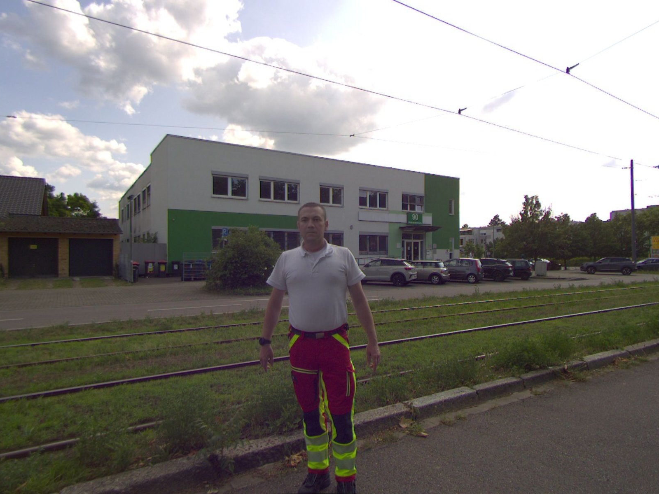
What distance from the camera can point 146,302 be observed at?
13311 mm

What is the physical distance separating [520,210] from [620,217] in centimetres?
1676

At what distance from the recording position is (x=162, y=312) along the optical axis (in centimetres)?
1045

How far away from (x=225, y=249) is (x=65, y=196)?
1279 inches

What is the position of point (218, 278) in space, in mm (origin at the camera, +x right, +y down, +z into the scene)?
(-5062, 1373, 18453)

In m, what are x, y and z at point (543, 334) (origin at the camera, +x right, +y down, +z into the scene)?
(3.88, 1.51, 7.41)

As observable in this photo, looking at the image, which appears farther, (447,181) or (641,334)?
(447,181)

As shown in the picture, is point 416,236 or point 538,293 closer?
point 538,293

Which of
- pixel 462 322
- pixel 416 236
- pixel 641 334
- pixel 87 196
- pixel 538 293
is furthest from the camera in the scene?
pixel 87 196

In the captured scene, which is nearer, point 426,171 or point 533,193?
point 426,171

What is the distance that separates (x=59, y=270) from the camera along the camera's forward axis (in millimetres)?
23754

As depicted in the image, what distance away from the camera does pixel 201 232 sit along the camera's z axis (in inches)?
1113

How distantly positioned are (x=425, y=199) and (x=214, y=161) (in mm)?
21297

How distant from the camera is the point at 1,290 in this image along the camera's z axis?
1670cm

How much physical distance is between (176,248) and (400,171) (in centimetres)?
2167

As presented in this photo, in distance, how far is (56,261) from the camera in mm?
23669

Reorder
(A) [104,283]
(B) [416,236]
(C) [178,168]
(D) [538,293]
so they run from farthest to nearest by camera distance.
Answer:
(B) [416,236], (C) [178,168], (A) [104,283], (D) [538,293]

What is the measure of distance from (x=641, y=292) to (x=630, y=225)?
43.3 metres

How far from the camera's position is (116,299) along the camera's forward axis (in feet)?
47.5

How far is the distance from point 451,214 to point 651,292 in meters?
28.5

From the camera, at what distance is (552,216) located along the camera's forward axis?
43.2 metres

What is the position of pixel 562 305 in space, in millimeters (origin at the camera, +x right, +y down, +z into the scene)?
(6448, 1557, 11325)

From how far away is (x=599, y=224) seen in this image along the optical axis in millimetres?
51783
